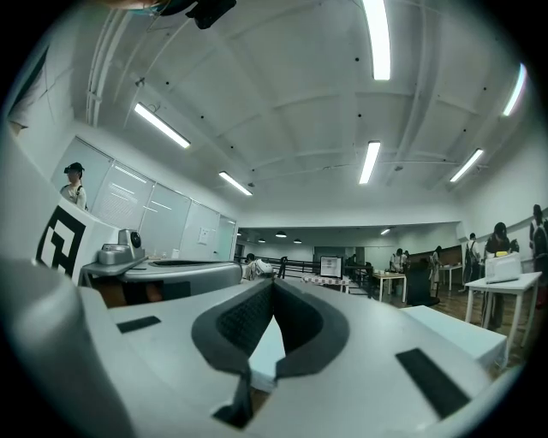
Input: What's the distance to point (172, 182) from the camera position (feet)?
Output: 9.1 feet
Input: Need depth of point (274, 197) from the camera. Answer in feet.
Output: 15.5 feet
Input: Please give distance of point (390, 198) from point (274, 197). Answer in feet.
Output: 12.6 feet
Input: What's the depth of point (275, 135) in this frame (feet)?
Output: 8.7 feet
